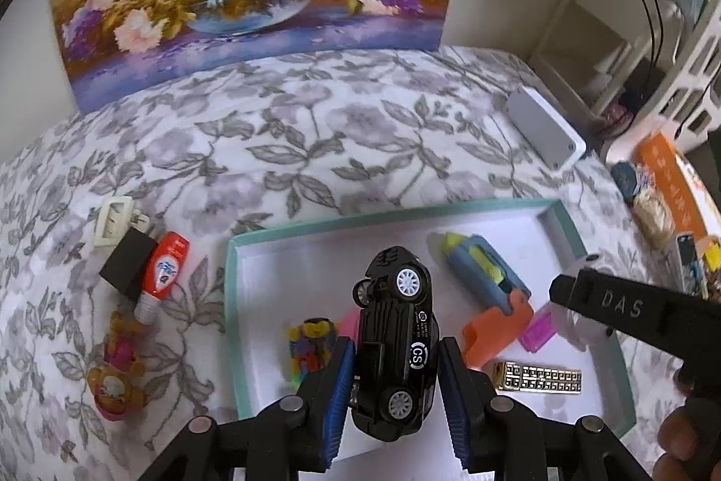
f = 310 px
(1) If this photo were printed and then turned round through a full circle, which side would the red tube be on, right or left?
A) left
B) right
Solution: A)
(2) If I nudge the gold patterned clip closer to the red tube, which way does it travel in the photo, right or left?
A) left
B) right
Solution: A)
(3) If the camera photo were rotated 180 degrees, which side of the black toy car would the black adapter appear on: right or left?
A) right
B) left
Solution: A)
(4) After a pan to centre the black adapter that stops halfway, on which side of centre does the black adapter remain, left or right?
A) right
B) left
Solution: B)
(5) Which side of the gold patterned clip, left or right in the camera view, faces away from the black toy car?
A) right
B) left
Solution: A)
